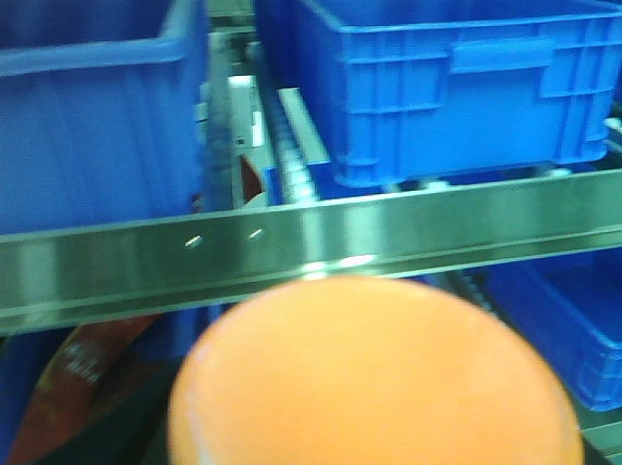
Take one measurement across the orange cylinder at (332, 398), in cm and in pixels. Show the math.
Actual span ≈ 6.2 cm
Edge pixels: (172, 398), (567, 398)
Span in pixels = 567 − 172 = 395 px
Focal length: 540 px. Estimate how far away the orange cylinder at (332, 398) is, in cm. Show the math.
Distance = focal length × actual span ÷ span in pixels = 540 × 6.2 ÷ 395 = 8.5 cm
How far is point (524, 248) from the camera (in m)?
0.59
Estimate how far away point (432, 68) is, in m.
0.55
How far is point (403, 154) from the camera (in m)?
0.60
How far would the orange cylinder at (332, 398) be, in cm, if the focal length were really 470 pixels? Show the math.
Distance = focal length × actual span ÷ span in pixels = 470 × 6.2 ÷ 395 = 7.4 cm
